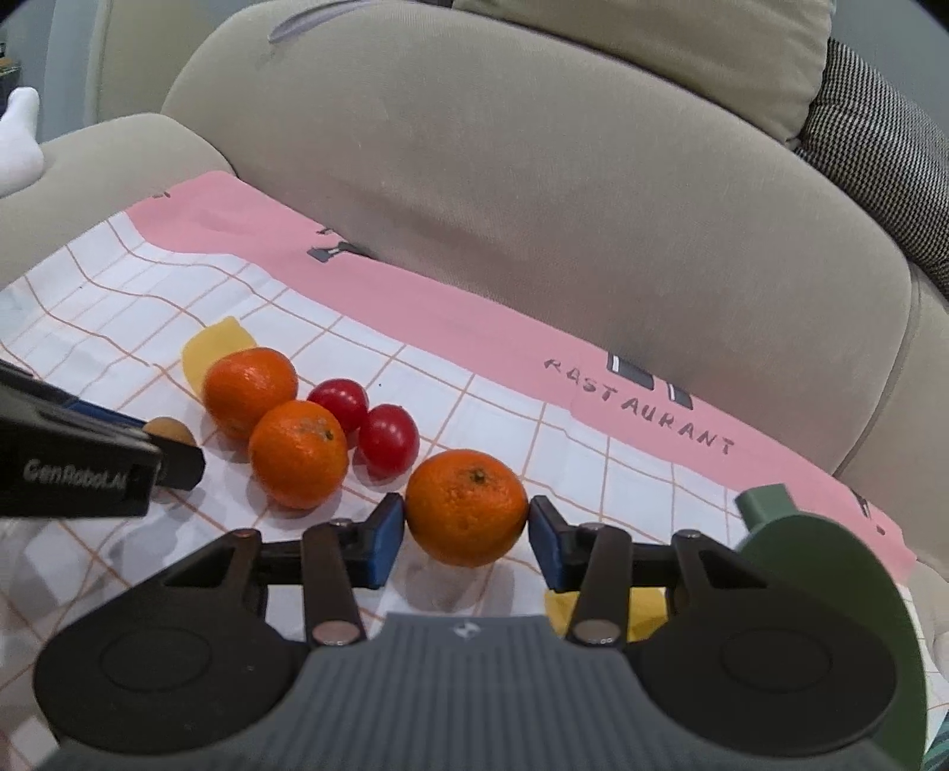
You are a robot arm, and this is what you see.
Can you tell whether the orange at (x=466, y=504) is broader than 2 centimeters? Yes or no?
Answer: Yes.
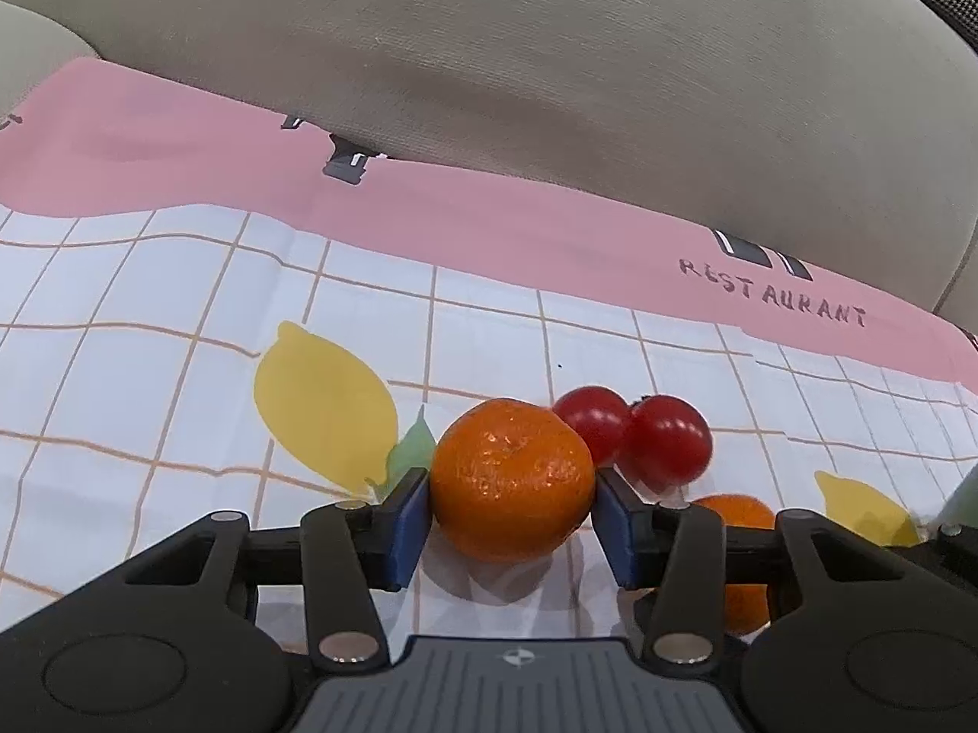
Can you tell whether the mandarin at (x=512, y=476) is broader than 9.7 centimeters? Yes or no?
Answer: No.
